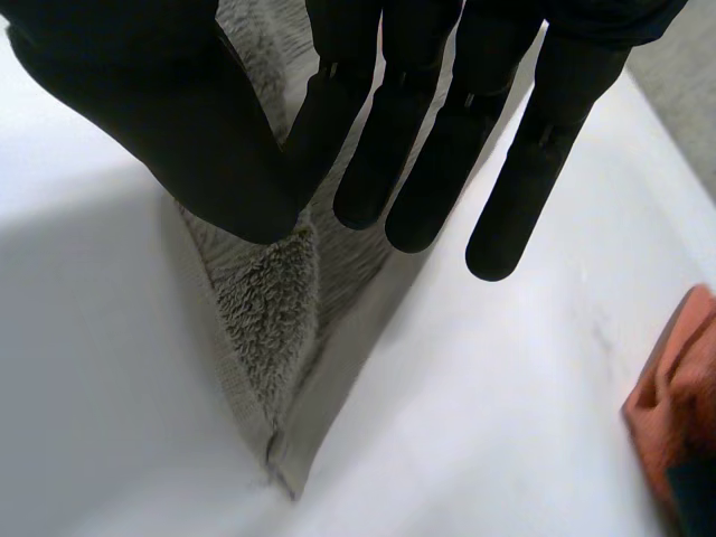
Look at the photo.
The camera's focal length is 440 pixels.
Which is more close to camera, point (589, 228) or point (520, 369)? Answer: It's point (520, 369).
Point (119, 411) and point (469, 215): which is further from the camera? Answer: That would be point (469, 215).
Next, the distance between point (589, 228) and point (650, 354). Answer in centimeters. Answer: Straight line: 8.4 centimetres.
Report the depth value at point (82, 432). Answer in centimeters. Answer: It's about 11.1 centimetres away.
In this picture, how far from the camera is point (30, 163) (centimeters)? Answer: Around 12.3 centimetres.
